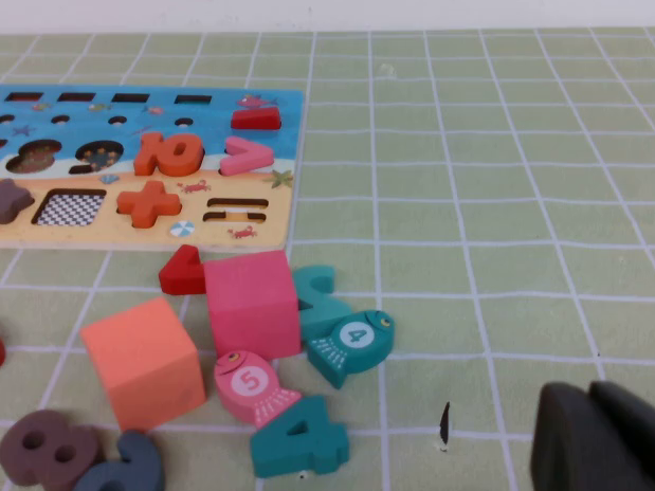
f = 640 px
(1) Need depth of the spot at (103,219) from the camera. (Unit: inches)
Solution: 13.8
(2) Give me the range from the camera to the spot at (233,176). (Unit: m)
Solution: 0.380
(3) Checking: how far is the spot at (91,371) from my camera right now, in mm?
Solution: 275
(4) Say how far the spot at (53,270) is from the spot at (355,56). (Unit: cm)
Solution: 30.4
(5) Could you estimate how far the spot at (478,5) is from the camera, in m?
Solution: 0.565
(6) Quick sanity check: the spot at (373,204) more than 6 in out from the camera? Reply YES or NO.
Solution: YES
